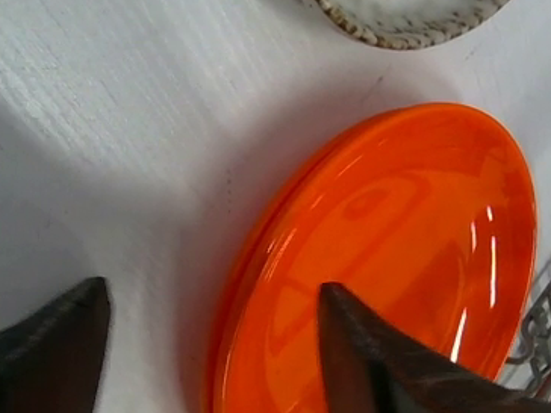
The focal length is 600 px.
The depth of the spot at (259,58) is 16.5 cm.
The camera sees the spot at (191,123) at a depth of 15.6 cm.
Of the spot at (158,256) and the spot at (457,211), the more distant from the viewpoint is the spot at (457,211).
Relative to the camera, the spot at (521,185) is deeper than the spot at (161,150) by 6.8 cm.
